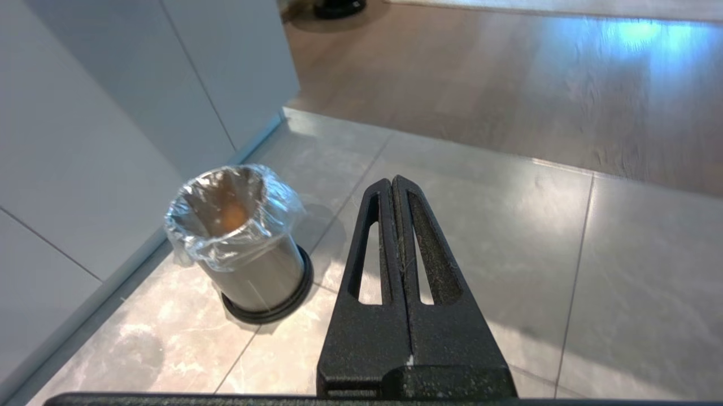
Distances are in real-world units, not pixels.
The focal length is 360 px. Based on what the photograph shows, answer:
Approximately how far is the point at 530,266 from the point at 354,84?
938 mm

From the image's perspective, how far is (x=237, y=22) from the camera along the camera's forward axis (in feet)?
3.048

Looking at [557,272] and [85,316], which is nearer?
[557,272]

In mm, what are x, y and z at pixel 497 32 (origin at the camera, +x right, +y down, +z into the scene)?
(583, -755, 1512)

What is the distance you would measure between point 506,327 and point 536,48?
3.833 ft

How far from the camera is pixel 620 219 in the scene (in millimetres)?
860

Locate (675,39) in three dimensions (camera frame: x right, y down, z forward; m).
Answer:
(1.176, -0.638, 1.315)

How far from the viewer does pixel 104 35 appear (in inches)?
27.02

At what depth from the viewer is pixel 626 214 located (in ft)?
2.838

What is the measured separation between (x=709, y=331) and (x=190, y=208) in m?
1.039

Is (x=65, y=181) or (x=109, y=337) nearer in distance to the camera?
(x=65, y=181)

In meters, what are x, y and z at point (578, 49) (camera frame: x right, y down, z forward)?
(0.836, -0.615, 1.360)

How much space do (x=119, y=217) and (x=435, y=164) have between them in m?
0.826

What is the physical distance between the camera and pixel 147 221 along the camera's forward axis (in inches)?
34.77

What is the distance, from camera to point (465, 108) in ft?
4.012

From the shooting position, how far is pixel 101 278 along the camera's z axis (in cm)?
82.6

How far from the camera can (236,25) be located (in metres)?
0.931

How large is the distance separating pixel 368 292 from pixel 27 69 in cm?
75.7

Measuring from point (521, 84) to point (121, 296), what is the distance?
140.2 centimetres

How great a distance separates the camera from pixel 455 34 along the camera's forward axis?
1.541 meters

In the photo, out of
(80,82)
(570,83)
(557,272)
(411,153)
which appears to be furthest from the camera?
(570,83)

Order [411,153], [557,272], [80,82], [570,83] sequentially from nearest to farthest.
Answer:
1. [80,82]
2. [557,272]
3. [411,153]
4. [570,83]

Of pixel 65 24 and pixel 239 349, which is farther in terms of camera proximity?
pixel 239 349
